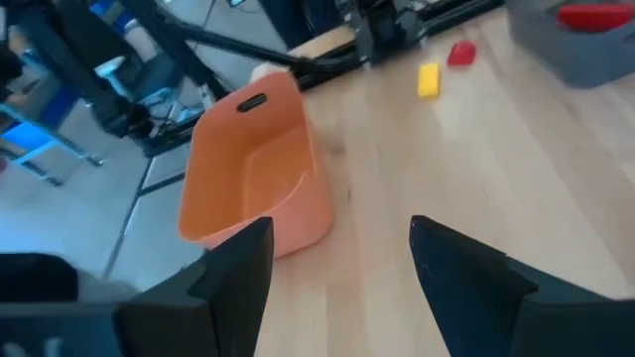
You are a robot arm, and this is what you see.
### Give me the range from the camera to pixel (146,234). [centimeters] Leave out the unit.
198.2

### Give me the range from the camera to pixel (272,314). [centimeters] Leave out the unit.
39.2

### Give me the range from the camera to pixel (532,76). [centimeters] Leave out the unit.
42.2

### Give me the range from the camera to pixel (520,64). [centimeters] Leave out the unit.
44.4

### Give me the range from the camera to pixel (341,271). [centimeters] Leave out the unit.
38.6

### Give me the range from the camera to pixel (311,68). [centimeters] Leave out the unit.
61.7

